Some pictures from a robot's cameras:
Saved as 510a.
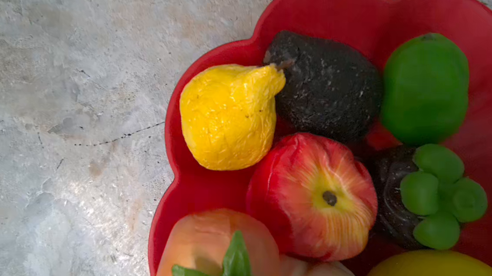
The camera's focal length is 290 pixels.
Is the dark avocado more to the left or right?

Right

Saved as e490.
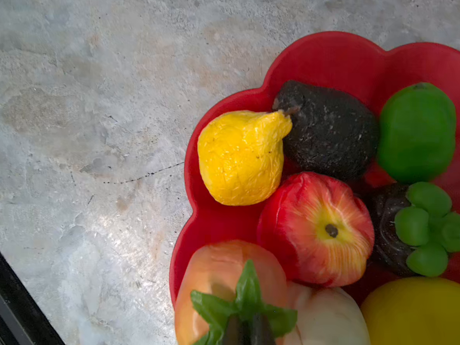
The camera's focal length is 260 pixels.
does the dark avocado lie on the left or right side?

Right

